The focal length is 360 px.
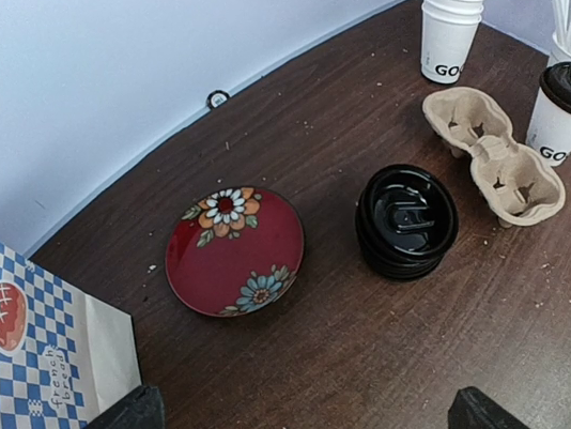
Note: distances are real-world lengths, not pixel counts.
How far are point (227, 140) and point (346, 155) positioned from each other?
0.171 metres

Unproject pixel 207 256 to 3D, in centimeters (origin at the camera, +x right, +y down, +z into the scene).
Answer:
(-8.6, 4.6, 39.2)

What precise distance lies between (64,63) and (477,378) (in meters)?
0.589

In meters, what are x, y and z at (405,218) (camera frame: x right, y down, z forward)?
(0.104, 0.003, 0.301)

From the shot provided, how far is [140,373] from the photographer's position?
338mm

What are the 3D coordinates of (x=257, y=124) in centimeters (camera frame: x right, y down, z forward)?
(-4.1, -12.9, 50.6)

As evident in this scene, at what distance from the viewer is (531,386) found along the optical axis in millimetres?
259

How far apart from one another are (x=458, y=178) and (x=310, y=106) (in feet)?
0.761

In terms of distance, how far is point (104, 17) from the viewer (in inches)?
14.93

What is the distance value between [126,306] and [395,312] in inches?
11.70

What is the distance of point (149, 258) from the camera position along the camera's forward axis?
1.360 feet

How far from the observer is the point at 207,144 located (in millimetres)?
500

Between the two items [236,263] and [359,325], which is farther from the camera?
[236,263]

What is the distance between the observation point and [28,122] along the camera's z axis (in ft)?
1.272

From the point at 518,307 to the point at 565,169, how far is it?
0.220m

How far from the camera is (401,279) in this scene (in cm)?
33.1

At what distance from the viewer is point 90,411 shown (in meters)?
0.234

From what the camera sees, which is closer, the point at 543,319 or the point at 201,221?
the point at 543,319

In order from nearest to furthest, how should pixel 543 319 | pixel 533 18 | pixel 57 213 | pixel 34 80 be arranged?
pixel 543 319 < pixel 34 80 < pixel 57 213 < pixel 533 18

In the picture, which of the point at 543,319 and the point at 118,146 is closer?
the point at 543,319

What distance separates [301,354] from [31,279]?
0.251 metres

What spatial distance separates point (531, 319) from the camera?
0.294 meters

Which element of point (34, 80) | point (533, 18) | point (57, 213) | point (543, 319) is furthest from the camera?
point (533, 18)
